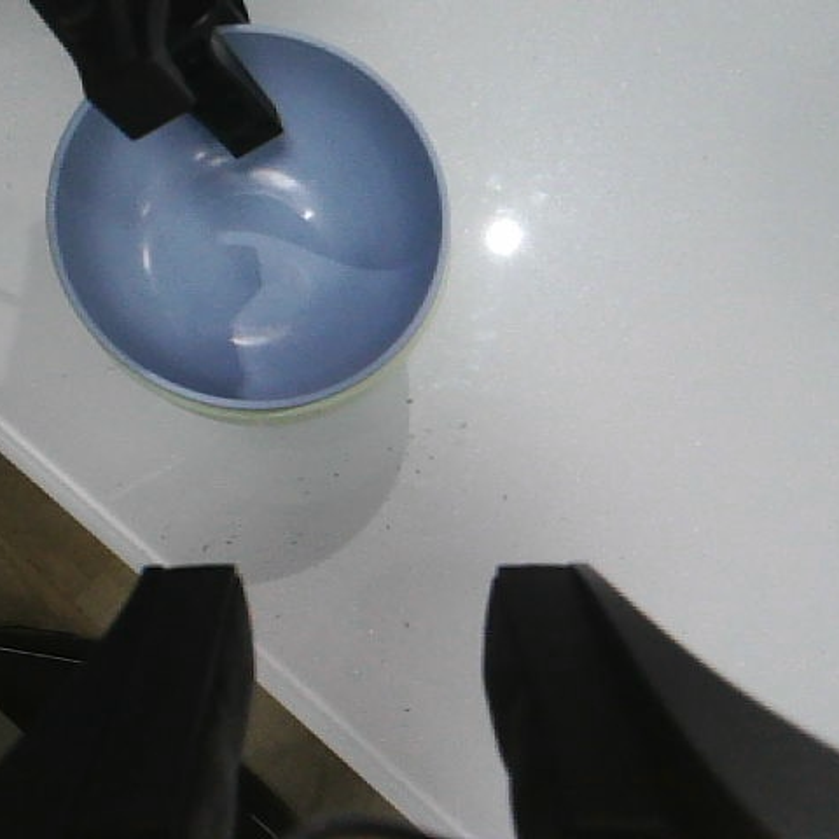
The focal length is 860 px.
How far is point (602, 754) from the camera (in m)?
0.084
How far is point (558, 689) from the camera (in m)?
0.091
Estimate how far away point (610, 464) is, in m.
0.340
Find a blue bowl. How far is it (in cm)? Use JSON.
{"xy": [257, 280], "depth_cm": 34.8}
